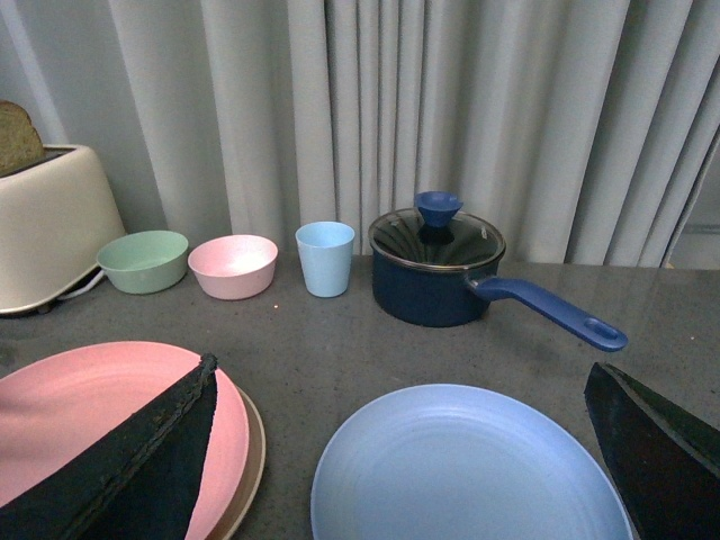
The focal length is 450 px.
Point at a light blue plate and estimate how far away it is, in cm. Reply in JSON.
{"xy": [435, 461], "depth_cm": 37.7}
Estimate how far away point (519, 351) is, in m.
0.518
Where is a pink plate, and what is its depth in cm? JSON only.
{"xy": [69, 398], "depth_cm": 41.0}
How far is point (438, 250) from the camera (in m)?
0.547
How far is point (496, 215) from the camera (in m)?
0.698
